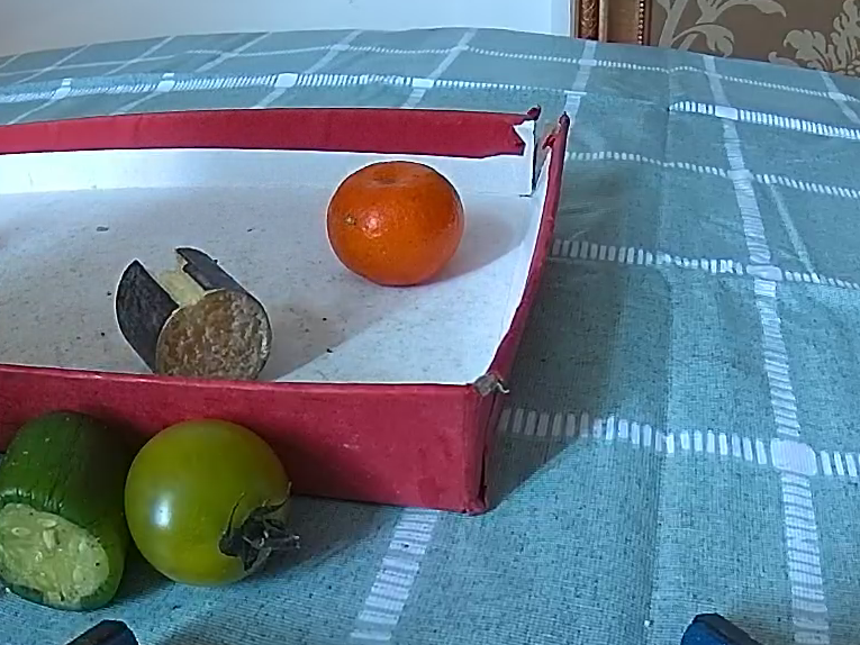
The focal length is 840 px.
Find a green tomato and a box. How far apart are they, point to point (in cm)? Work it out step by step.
Green tomato: at (204, 488), depth ≈ 15.9 cm
Box: at (378, 392), depth ≈ 17.2 cm
Gap in the image plane ≈ 3.8 cm
Depth gap = 17.2 - 15.9 = 1.3 cm
Distance = sqrt(gap in the image plane^2 + depth gap^2) = sqrt(3.8^2 + 1.3^2) = 4.0 cm
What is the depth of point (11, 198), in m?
0.356
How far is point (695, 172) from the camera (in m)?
0.356
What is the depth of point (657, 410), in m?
0.216
